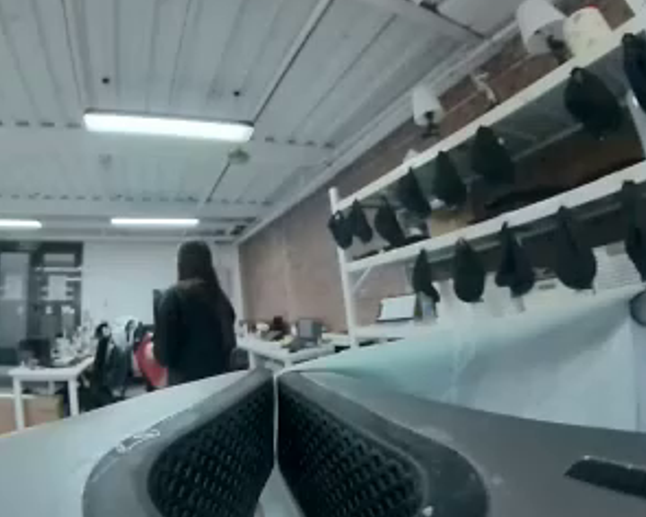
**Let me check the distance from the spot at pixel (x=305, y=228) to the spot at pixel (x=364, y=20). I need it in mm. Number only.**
2573

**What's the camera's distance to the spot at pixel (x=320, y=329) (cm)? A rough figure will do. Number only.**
345

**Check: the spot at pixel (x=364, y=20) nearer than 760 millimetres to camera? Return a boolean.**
False

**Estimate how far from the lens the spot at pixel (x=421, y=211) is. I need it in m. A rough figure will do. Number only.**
1.59

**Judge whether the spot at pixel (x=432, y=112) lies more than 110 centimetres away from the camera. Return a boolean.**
True

